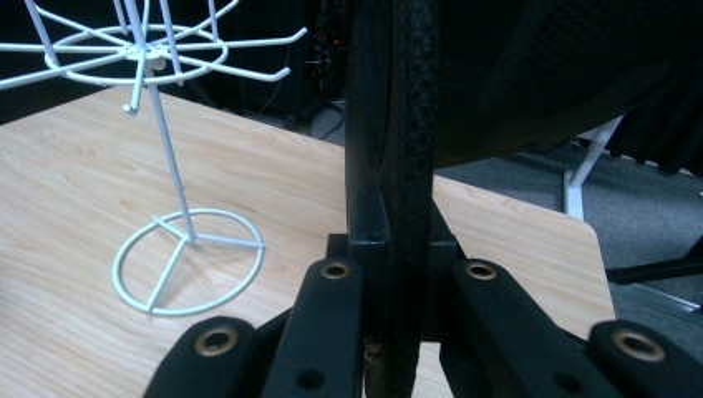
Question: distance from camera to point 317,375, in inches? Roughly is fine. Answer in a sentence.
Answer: Along the camera's viewing axis, point 317,375 is 2 in out.

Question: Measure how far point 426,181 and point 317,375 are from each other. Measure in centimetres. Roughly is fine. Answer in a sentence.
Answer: The estimated distance from point 317,375 to point 426,181 is 3 cm.

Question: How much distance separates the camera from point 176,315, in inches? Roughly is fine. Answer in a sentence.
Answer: The camera sees point 176,315 at a depth of 12 in.

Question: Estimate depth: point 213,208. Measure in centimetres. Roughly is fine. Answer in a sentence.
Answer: The estimated depth of point 213,208 from the camera is 42 cm.

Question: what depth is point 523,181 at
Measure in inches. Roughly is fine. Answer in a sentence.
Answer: Point 523,181 is at a depth of 67 in.

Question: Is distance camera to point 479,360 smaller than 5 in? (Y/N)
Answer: Y

